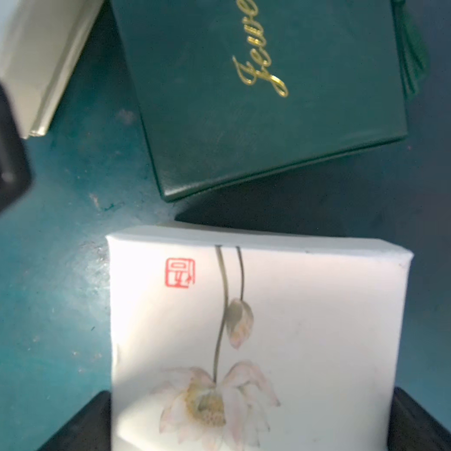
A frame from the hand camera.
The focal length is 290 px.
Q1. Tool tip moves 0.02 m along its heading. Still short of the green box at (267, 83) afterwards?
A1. Yes

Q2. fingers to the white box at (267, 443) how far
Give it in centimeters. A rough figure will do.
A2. 1 cm

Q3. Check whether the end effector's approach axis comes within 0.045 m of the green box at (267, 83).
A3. No

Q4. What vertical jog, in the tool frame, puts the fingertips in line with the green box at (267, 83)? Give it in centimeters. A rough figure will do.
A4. Up: 9 cm

